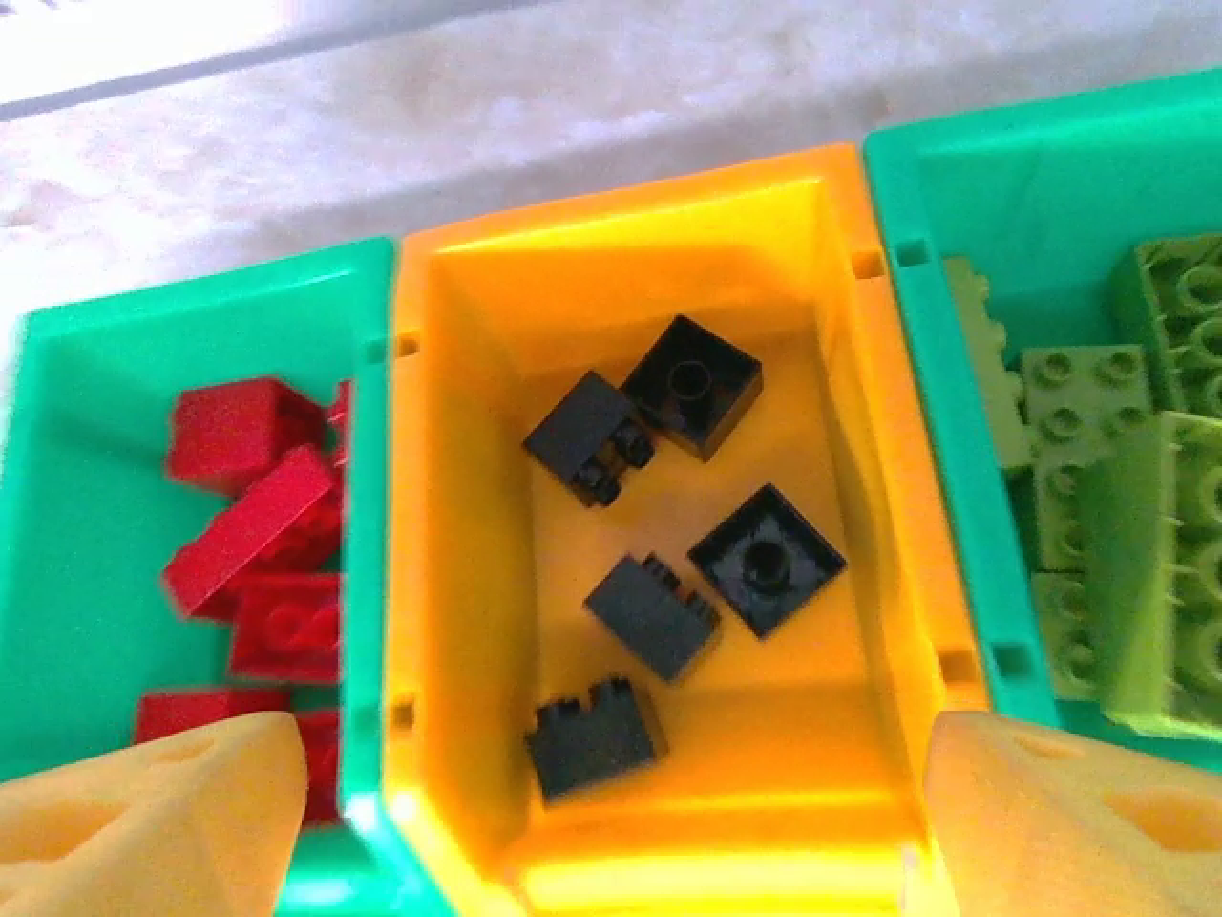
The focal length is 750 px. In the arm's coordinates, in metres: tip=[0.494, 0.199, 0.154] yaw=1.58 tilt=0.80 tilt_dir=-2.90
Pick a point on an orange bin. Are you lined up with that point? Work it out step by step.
Orange bin: at (459, 384)
Where the gripper would land if lowered straight down: (719, 729)
Offset right in the picture ≈ -0.060 m
Offset up in the picture ≈ 0.089 m
Picture right, in the arm's axes = (cos(yaw), sin(yaw)) = (cos(1.58), sin(1.58)) = (-0.009, 1.000)
Picture up, in the arm's axes = (-sin(yaw), cos(yaw)) = (-1.000, -0.009)
Move = offset right × picture right + offset up × picture up = -0.060 × (-0.009, 1.000) + 0.089 × (-1.000, -0.009) = (-0.088, -0.061) m
New position = tip + move = (0.494, 0.199) + (-0.088, -0.061) = (0.406, 0.138) m
Distance to move = √((-0.088)² + (-0.061)²) = 0.107 m
Lined up (within 0.02 m)? 0.107 ≥ 0.02, so no
